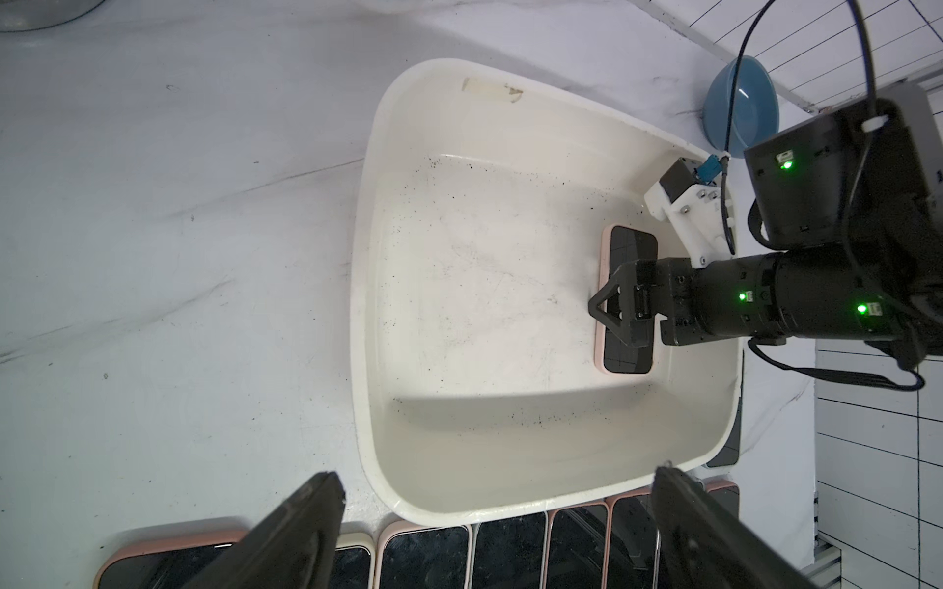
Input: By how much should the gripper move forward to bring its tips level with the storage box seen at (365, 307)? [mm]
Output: 97 mm.
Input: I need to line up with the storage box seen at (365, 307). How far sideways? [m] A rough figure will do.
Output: Left 0.07 m.
